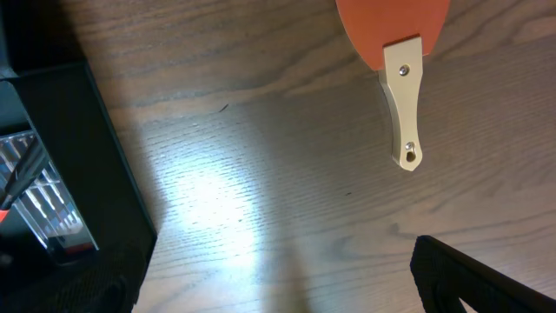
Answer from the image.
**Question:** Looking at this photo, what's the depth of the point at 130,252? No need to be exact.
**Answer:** 3 inches.

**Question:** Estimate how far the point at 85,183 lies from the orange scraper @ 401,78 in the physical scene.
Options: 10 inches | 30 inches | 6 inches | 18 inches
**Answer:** 10 inches

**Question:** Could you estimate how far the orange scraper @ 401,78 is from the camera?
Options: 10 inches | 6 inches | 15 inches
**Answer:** 10 inches

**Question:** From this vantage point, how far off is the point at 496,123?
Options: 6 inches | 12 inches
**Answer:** 12 inches

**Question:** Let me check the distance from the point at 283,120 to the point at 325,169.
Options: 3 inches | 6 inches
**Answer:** 3 inches

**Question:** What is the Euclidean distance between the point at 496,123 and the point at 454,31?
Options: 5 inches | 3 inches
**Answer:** 5 inches

